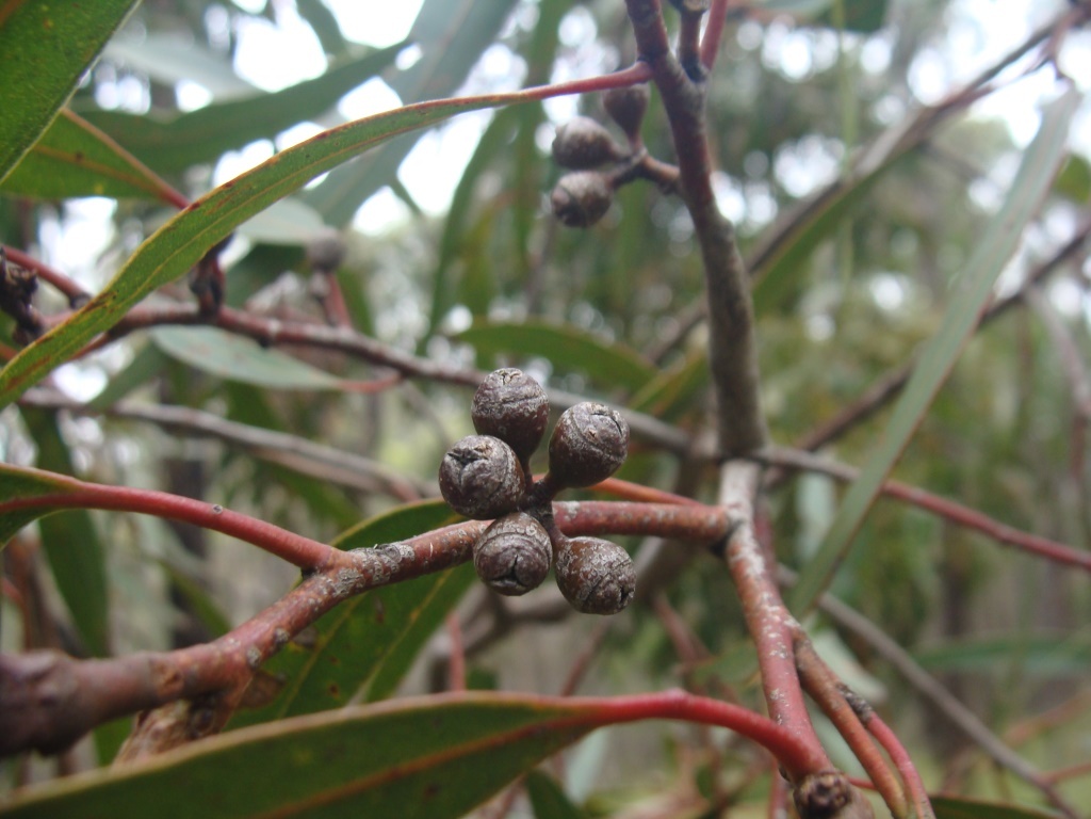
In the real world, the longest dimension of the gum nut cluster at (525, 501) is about 1 in.
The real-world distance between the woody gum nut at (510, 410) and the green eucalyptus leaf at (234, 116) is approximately 5 in.
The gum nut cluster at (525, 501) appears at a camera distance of 4 in.
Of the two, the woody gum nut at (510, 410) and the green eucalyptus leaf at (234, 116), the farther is the green eucalyptus leaf.
